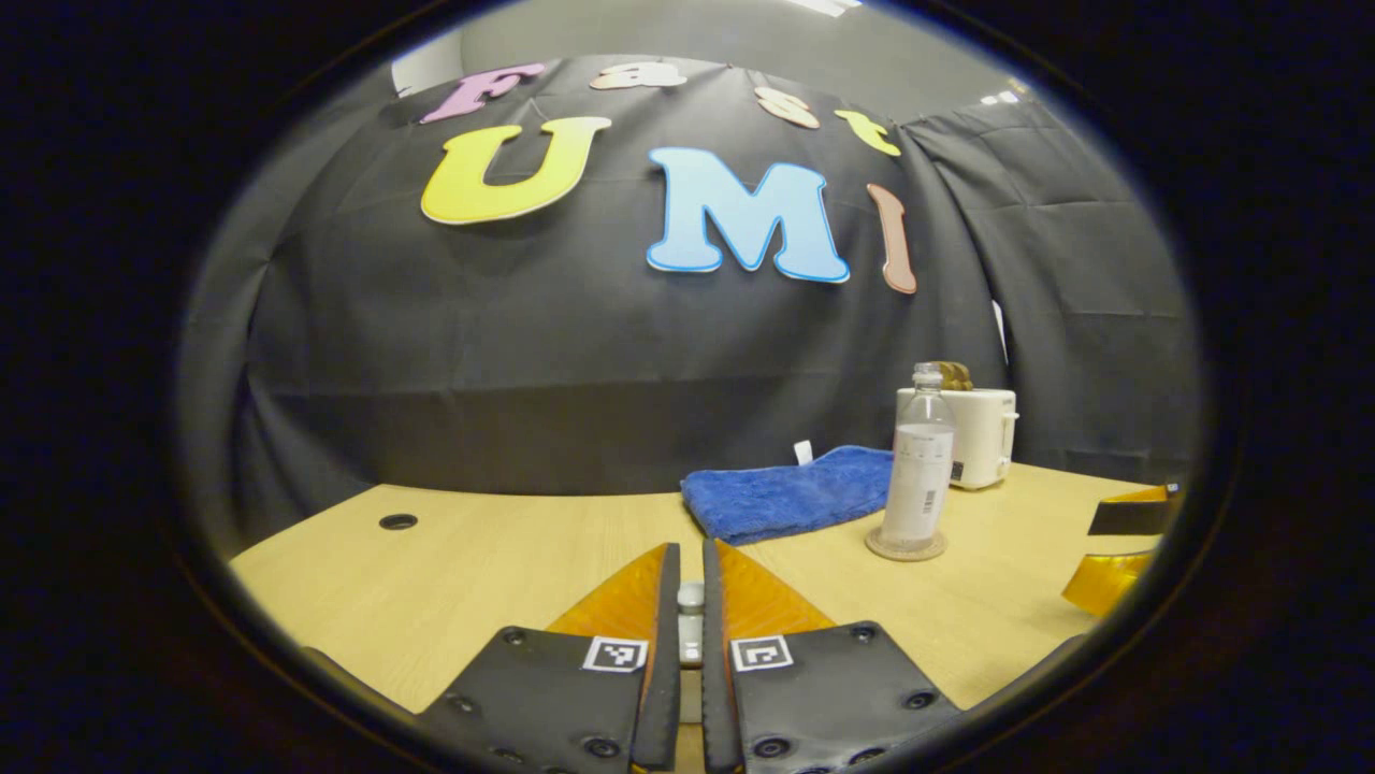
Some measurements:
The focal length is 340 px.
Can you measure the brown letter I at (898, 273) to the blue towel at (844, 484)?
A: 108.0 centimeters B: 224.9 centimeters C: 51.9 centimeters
C

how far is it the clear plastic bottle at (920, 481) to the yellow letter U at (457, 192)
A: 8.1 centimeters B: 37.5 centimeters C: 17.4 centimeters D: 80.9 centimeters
D

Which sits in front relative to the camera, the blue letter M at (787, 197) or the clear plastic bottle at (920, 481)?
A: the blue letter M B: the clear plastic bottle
B

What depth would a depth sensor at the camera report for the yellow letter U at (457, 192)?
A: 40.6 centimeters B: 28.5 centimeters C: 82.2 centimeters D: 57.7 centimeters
A

